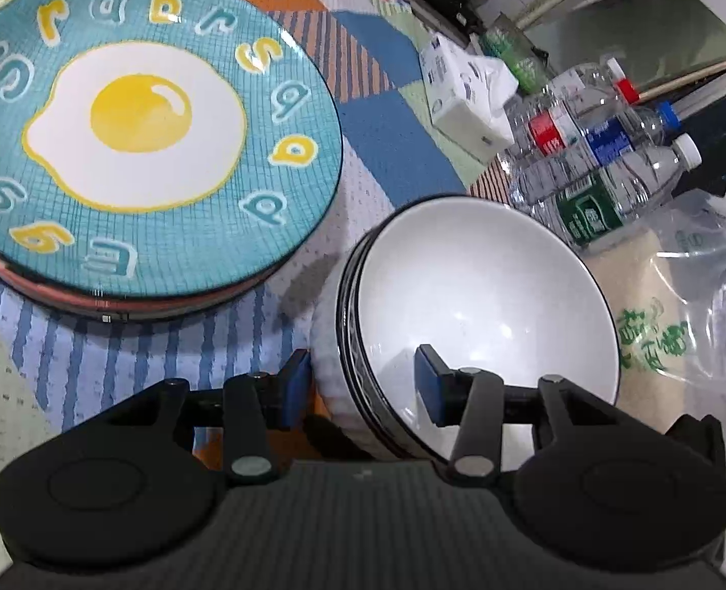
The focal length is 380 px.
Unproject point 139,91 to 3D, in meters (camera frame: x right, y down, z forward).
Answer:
(-0.107, -0.095, 0.138)

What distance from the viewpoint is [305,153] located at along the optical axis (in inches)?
6.93

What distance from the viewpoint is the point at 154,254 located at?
12.2cm

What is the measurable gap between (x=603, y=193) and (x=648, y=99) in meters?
0.656

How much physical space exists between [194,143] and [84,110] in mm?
58

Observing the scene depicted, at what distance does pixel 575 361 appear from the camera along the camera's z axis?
15.4cm

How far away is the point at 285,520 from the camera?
50 mm

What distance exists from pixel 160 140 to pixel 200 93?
0.133ft

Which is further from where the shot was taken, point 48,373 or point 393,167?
point 393,167

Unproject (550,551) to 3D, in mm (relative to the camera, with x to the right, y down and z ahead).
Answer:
(27, 38, 41)

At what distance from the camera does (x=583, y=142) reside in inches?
13.15

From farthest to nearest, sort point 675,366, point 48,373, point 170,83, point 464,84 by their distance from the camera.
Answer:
point 464,84, point 675,366, point 170,83, point 48,373

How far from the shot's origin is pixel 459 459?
64 millimetres

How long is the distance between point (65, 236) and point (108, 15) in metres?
0.135

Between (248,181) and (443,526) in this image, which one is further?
(248,181)

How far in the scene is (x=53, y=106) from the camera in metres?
0.108

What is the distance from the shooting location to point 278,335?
17.8 cm
